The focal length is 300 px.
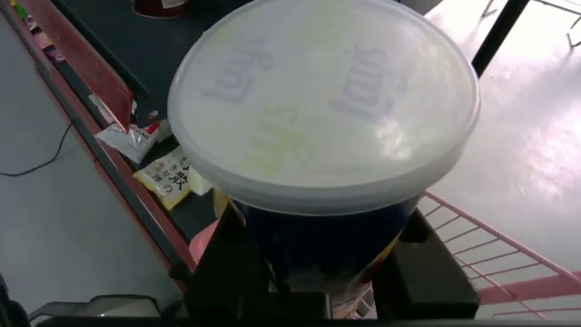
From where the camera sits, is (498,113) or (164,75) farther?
(498,113)

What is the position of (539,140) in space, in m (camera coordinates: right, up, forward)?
(1.374, 0.144, 1.632)

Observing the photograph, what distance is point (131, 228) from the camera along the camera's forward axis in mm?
1091

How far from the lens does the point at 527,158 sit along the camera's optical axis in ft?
5.135

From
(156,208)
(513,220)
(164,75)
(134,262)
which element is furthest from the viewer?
(513,220)

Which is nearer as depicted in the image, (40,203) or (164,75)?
(164,75)

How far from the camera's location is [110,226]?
43.18 inches

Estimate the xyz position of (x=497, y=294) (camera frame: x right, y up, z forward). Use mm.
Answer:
(333, -208, 479)

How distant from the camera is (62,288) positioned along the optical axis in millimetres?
980

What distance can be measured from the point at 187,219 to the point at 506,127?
183.1cm

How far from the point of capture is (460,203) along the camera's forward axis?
1.420 m

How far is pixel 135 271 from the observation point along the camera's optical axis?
1.010 m

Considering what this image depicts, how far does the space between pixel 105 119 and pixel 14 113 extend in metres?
1.043

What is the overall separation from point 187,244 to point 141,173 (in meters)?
0.196

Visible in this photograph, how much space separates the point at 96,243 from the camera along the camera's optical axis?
1.063 m

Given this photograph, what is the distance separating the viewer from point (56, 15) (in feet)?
1.059

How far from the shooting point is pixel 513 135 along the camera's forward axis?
1.653 m

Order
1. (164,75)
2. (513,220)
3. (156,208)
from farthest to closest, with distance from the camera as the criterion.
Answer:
(513,220) → (156,208) → (164,75)

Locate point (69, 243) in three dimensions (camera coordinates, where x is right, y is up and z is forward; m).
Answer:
(-0.803, -0.281, 1.060)

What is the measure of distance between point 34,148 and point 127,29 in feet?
4.476

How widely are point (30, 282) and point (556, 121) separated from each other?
259.7 centimetres

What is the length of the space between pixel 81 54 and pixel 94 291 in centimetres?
96.3

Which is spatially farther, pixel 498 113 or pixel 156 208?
pixel 498 113
